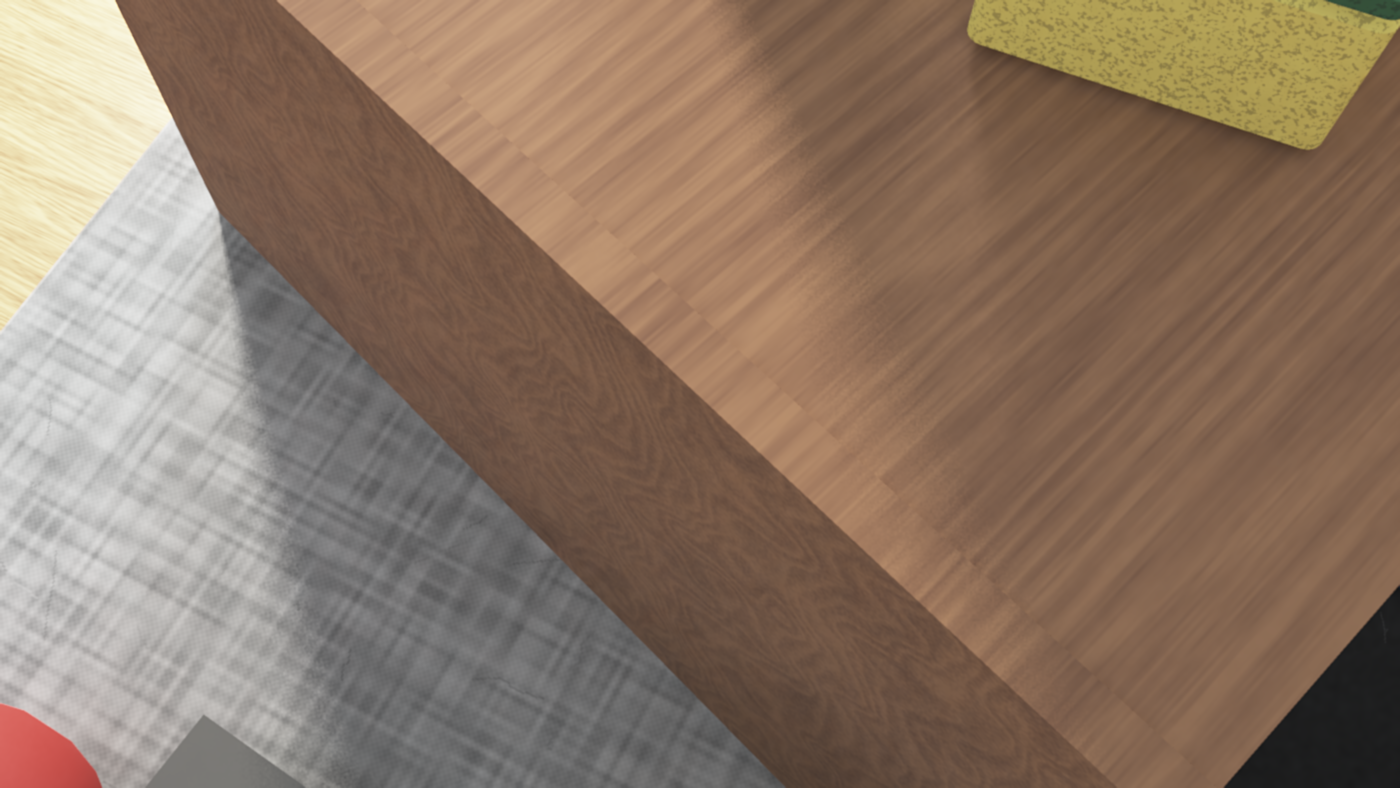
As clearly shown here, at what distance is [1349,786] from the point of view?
1.225ft

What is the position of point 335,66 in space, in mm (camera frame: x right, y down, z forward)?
(-61, -55, 265)

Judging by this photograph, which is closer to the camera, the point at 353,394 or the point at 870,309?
the point at 870,309

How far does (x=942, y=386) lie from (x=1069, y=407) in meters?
0.019

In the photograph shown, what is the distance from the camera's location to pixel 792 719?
0.330 m

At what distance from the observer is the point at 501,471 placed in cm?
38.9

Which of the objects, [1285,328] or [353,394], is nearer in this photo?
[1285,328]

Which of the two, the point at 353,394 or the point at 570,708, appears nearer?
the point at 570,708

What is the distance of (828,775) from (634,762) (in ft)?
0.209

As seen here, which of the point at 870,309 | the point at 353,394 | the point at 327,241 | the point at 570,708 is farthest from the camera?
the point at 353,394

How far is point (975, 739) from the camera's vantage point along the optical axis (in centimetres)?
24.6

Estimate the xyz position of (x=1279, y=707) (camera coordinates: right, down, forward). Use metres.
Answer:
(0.080, 0.044, 0.219)

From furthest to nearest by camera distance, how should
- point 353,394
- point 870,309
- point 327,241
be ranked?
point 353,394 → point 327,241 → point 870,309

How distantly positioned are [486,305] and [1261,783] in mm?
219

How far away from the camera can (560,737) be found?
1.271 feet

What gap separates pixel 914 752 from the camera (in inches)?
10.90

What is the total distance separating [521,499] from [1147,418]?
19.4cm

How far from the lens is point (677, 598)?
0.336 metres

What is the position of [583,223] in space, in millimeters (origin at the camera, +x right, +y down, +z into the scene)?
(-18, -27, 249)

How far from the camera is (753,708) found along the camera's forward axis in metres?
0.352

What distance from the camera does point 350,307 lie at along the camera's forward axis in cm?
39.5

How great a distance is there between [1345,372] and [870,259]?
0.074 metres

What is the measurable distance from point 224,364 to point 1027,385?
10.27 inches
